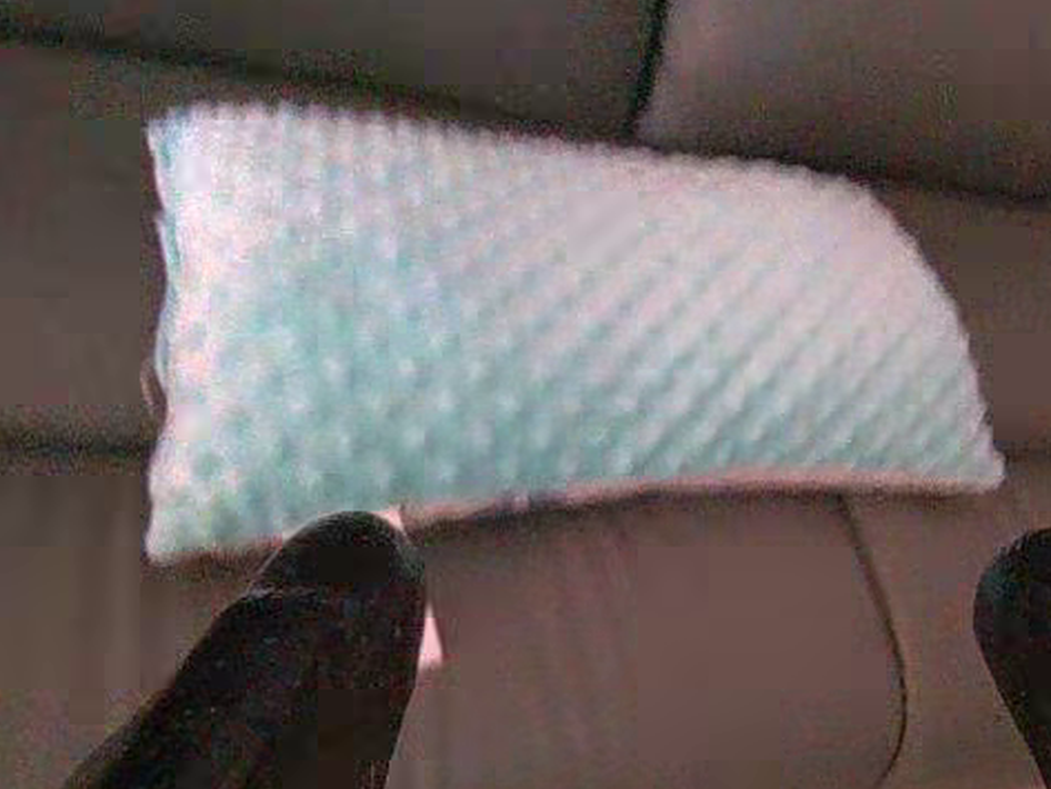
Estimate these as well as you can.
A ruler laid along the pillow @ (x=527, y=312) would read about 40 cm.
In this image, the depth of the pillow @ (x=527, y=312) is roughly 39 cm.
